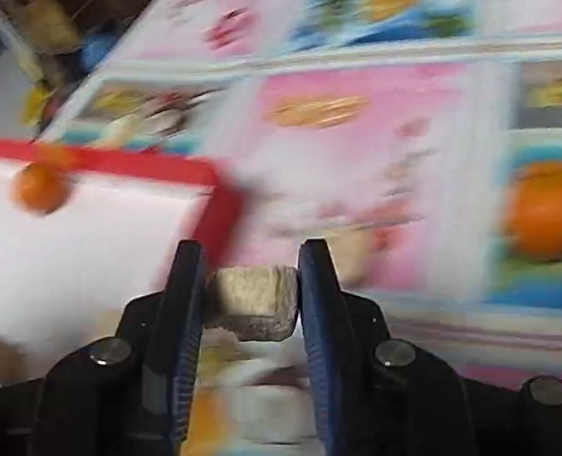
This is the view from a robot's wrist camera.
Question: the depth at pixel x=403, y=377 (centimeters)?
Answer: It's roughly 7.8 centimeters from the lens.

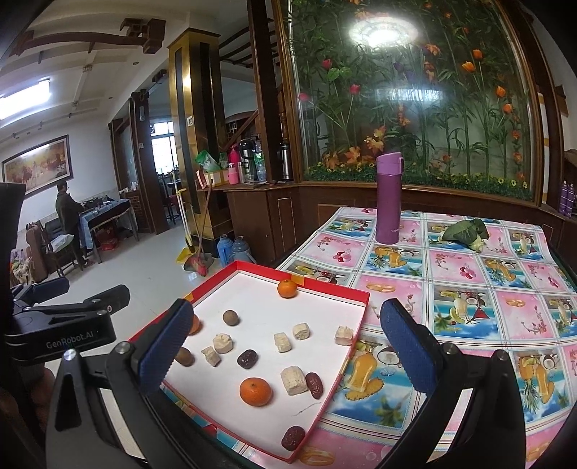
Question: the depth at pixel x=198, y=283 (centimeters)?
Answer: It's roughly 187.0 centimeters from the lens.

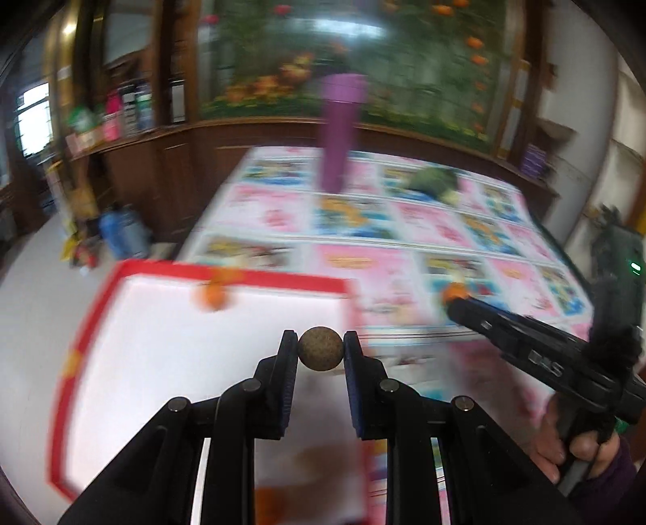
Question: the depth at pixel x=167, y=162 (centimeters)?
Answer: It's roughly 111.0 centimeters from the lens.

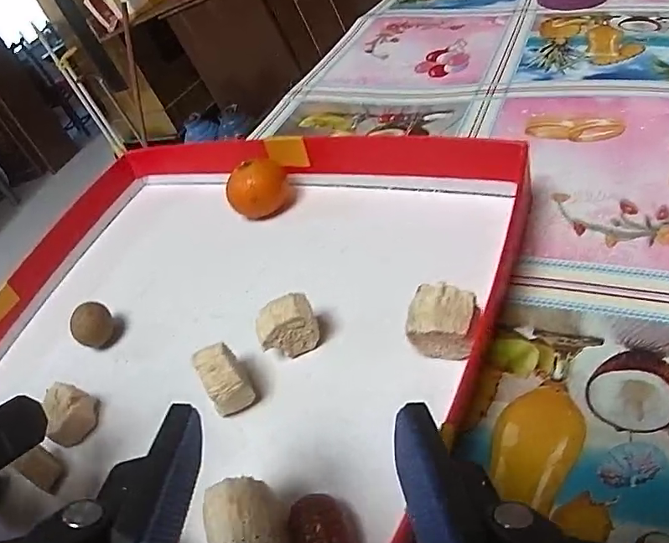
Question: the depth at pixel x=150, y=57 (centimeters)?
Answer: It's roughly 189.7 centimeters from the lens.

